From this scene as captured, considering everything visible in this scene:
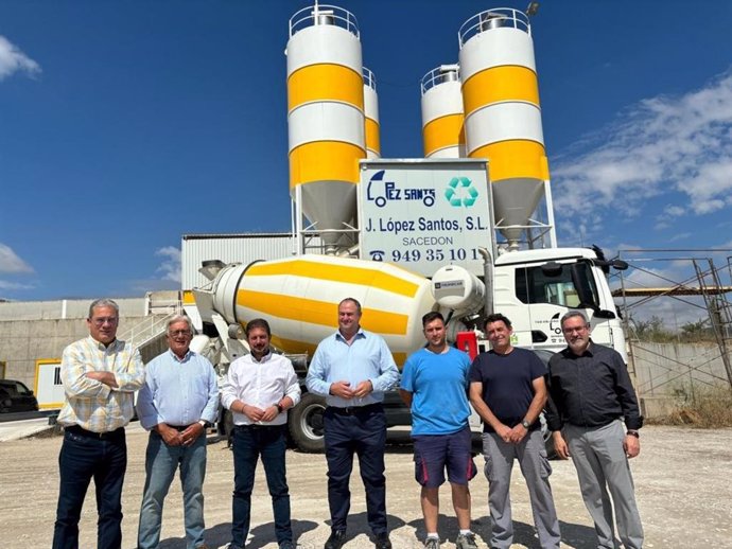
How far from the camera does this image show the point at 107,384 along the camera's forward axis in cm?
372

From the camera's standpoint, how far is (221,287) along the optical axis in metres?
10.3

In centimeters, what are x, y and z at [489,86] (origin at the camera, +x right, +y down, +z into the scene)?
(329, -501, 1395)

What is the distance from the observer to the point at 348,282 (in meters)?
8.94

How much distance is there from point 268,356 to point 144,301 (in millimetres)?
27088

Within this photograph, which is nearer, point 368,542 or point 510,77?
point 368,542

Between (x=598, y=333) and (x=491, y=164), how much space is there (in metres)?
6.23

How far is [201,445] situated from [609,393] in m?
3.25

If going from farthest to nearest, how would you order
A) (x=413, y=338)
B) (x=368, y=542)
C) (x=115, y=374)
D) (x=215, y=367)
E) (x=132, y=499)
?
1. (x=215, y=367)
2. (x=413, y=338)
3. (x=132, y=499)
4. (x=368, y=542)
5. (x=115, y=374)

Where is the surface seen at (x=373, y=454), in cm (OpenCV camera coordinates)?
(7, 154, 450)

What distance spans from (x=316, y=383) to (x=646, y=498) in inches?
161

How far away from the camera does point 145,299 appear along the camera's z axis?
2862cm

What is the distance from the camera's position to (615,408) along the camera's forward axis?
3988 millimetres

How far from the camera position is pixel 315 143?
13.3 m

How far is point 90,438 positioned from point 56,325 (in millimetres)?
26191

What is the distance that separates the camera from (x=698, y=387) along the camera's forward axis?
14.7m

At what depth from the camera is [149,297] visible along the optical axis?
28812mm

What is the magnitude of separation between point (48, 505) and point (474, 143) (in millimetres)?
12069

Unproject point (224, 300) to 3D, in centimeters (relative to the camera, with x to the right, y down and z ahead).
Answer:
(-275, 50, 1016)

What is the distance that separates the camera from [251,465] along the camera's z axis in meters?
4.37

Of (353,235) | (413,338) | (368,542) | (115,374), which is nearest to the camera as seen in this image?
(115,374)

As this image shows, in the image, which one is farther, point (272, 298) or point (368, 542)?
point (272, 298)

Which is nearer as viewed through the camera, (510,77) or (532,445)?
(532,445)
